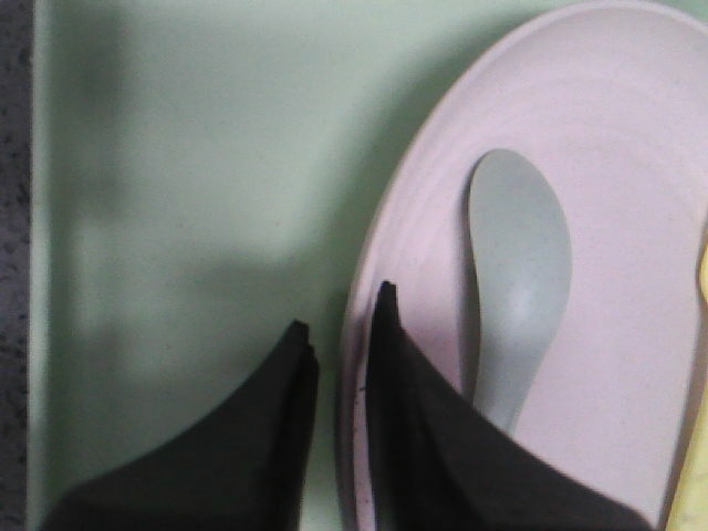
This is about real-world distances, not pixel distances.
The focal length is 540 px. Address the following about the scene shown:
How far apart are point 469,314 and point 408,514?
3.05 inches

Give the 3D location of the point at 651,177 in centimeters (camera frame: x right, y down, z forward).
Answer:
(10.6, -2.3, 19.5)

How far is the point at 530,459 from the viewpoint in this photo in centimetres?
7.4

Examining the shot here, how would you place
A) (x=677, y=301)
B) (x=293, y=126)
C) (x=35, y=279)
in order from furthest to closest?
1. (x=677, y=301)
2. (x=293, y=126)
3. (x=35, y=279)

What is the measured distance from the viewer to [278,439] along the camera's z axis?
0.078m

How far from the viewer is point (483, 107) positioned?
0.157 metres

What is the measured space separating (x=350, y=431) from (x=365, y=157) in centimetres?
6.9

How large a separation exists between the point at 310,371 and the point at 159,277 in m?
0.038

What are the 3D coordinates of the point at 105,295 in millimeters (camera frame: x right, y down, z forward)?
(-51, 11, 111)

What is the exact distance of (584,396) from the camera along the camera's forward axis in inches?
6.94

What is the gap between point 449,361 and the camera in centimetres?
15.0

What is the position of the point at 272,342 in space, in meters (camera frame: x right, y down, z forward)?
(-0.020, 0.024, 0.130)

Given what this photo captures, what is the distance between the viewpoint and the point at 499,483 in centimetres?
6.5

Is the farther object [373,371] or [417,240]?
[417,240]

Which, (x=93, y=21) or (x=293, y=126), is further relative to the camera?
(x=293, y=126)

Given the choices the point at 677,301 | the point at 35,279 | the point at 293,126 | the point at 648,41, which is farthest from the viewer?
the point at 677,301

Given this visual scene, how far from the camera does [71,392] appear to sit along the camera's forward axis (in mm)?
109

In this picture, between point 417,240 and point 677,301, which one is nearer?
point 417,240

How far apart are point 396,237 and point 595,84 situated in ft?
0.298

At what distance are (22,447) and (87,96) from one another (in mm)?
70

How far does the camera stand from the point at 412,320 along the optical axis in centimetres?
14.9

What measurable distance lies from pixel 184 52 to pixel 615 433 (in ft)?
0.577

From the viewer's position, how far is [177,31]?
12.2 centimetres
